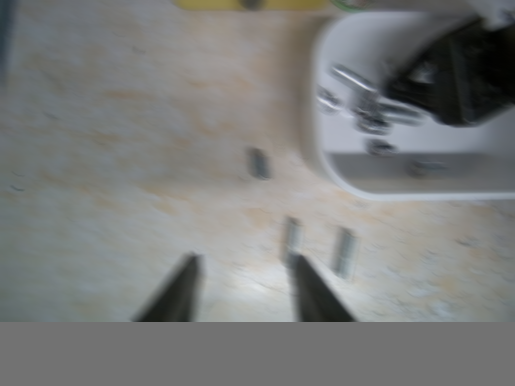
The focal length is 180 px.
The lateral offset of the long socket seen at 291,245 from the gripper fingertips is 4.7 centimeters right.
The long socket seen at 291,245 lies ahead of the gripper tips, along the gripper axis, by 8.0 centimeters.
